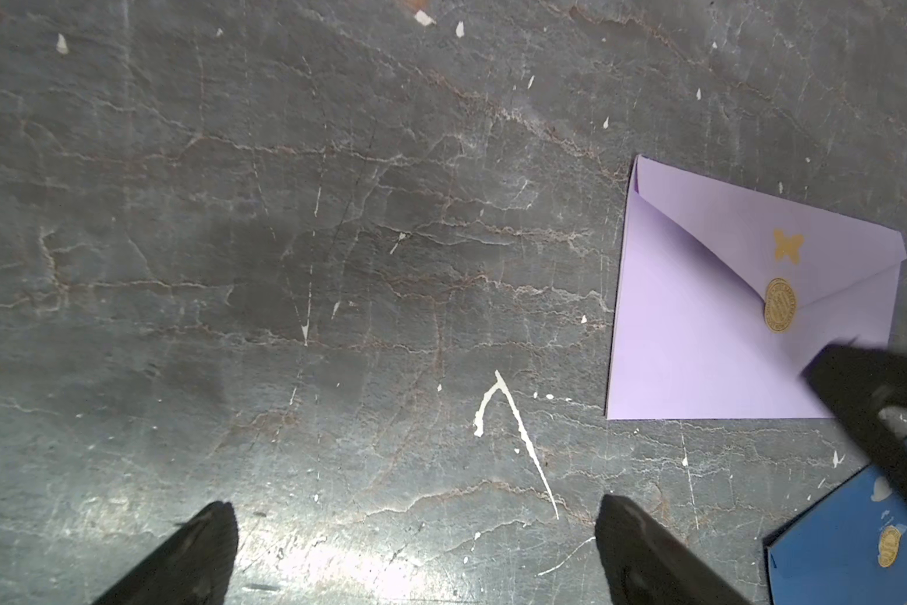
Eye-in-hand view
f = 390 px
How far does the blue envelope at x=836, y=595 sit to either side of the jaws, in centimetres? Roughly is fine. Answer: Seen from the wrist camera, the blue envelope at x=836, y=595 is offset from the fingertips by 26 centimetres to the right.
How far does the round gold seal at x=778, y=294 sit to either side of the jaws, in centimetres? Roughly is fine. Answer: Seen from the wrist camera, the round gold seal at x=778, y=294 is offset from the fingertips by 19 centimetres to the right.
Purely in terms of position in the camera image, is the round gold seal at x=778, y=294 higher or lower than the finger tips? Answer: The round gold seal at x=778, y=294 is higher in the camera image.
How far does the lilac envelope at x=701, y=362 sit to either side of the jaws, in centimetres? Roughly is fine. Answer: Seen from the wrist camera, the lilac envelope at x=701, y=362 is offset from the fingertips by 14 centimetres to the right.
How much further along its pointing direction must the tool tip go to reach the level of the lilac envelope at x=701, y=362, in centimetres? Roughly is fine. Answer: Moving straight along its axis, the tool tip reaches the level of the lilac envelope at x=701, y=362 after 10 centimetres.
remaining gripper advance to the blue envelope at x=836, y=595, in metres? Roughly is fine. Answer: The blue envelope at x=836, y=595 lies ahead of the gripper tips, along the gripper axis, by 0.08 metres.
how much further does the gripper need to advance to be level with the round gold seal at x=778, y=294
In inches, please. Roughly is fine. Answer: The fingertips would draw even with the round gold seal at x=778, y=294 after a forward move of 5 inches.
